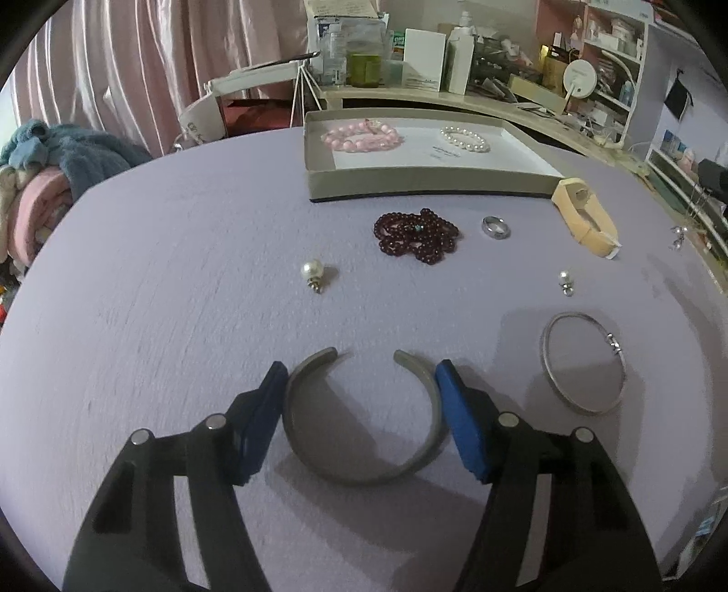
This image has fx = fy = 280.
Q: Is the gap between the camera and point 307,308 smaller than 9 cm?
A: No.
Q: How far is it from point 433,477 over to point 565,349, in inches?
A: I get 4.2 in.
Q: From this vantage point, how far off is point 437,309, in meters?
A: That's 0.149 m.
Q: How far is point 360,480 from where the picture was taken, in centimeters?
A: Roughly 9.5 cm from the viewpoint.
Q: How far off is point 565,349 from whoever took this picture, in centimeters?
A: The depth is 13.2 cm.
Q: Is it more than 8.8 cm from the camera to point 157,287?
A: Yes.
